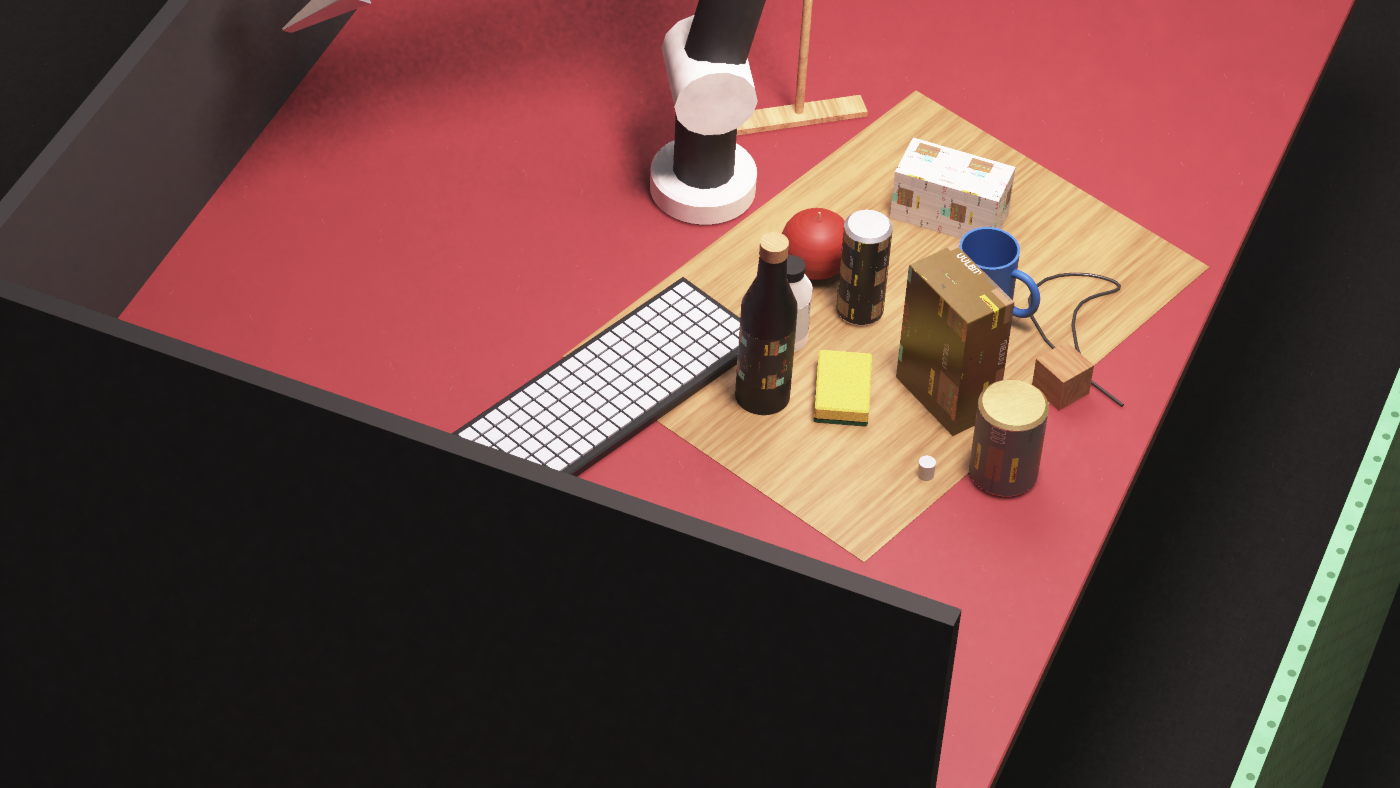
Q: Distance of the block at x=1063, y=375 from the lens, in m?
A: 3.82 m
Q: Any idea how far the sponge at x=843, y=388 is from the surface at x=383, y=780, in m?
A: 0.73 m
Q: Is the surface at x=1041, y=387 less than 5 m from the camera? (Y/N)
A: Y
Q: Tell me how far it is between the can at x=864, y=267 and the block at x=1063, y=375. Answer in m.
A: 0.25 m
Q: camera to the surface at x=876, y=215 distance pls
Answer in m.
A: 3.85 m
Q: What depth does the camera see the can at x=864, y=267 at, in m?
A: 3.85 m
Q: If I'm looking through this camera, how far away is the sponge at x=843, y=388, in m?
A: 3.82 m
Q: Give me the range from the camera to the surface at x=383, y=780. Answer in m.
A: 3.39 m
